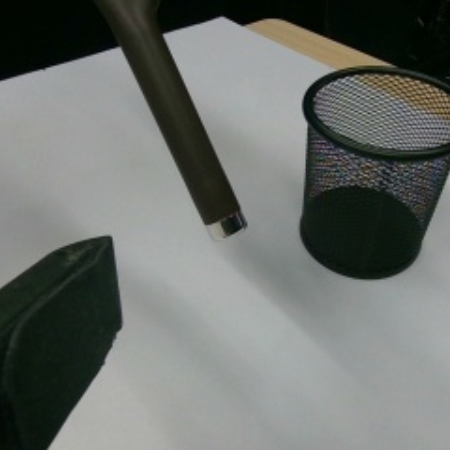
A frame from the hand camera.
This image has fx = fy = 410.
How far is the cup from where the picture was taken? 25.3cm
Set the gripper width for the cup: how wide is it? 7.9cm
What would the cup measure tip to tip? 12.5cm
